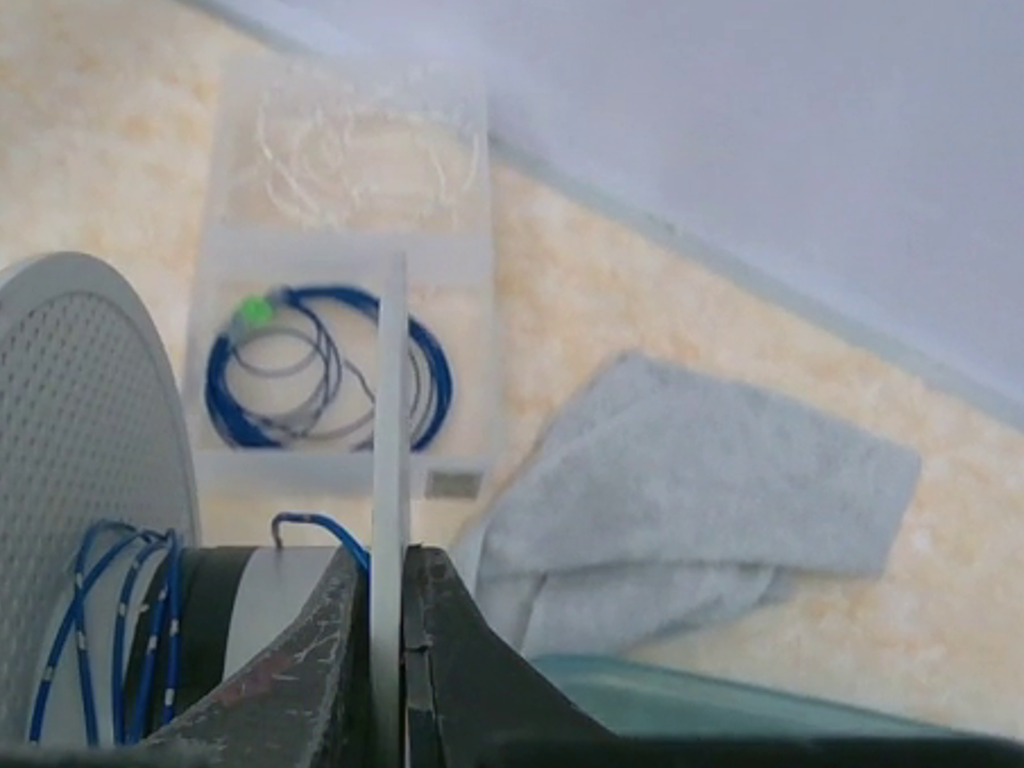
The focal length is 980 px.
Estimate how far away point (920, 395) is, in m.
0.613
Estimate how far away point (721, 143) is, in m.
0.614
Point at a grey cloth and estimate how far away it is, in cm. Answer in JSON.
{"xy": [696, 488], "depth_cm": 52.8}
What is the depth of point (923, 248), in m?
0.591
